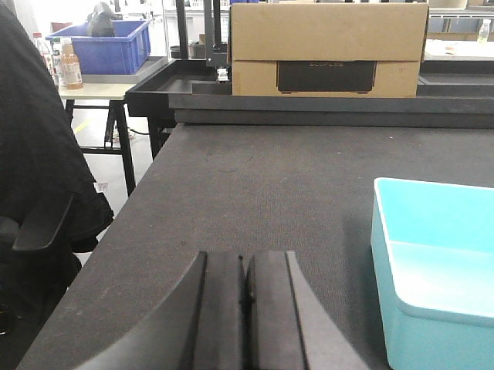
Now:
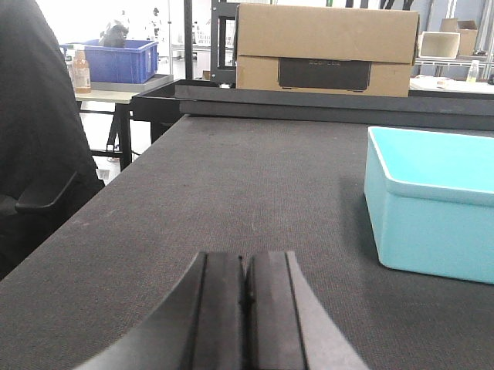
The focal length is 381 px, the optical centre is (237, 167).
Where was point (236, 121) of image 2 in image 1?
[234, 132]
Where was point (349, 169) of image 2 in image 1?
[354, 204]
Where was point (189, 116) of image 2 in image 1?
[185, 124]
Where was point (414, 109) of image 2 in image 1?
[423, 110]
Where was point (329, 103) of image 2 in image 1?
[332, 108]
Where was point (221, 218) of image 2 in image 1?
hidden
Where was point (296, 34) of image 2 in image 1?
[295, 34]
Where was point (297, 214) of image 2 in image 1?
hidden
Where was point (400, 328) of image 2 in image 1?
out of view
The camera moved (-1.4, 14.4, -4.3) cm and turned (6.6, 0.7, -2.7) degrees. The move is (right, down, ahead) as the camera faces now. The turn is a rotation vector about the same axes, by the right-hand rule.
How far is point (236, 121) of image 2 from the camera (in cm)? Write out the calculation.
In image 1: (234, 132)
Lens distortion: small
Without the rotation = (234, 132) rotated by (-6.6, -0.7, 2.7) degrees = (230, 176)
Disparity in y = 176 - 121 = 55 px
Pixels from centre = 176 - 167 = 9 px
Depth = (focal length × move down - pixels from centre × move ahead) / disparity = (381 × 14.4 - 9 × (-4.3)) / 55 = (5486.4 - (-38.7)) / 55 = 5525.1 / 55 = 100.5 cm
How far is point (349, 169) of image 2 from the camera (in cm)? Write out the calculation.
In image 1: (354, 204)
Lens distortion: small
Without the rotation = (354, 204) rotated by (-6.6, -0.7, 2.7) degrees = (348, 254)
Disparity in y = 254 - 169 = 85 px
Pixels from centre = 254 - 167 = 87 px
Depth = (focal length × move down - pixels from centre × move ahead) / disparity = (381 × 14.4 - 87 × (-4.3)) / 85 = (5486.4 - (-374.1)) / 85 = 5860.5 / 85 = 68.9 cm
